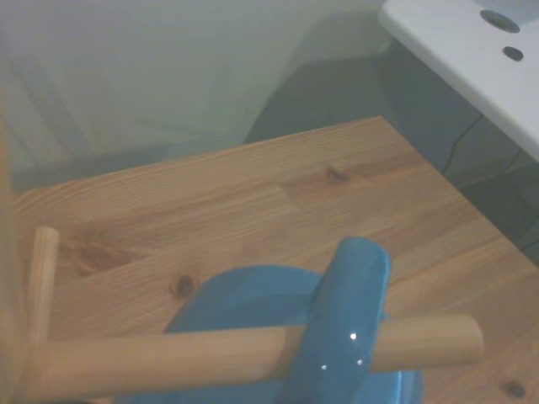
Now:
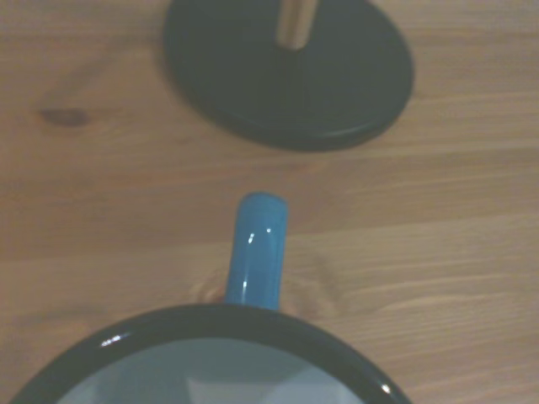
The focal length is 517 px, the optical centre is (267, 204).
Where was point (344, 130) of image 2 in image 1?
out of view
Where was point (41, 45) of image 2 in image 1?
out of view
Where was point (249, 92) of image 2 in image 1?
out of view
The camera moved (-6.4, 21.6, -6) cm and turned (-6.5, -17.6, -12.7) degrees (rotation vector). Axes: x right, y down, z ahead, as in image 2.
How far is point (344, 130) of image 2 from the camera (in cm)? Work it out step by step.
Same point in image 1: out of view, so can't triangulate
Depth by eye ~ 29.5 cm
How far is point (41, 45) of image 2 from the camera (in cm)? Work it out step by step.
Same point in image 1: out of view, so can't triangulate
Depth by eye ~ 30.8 cm
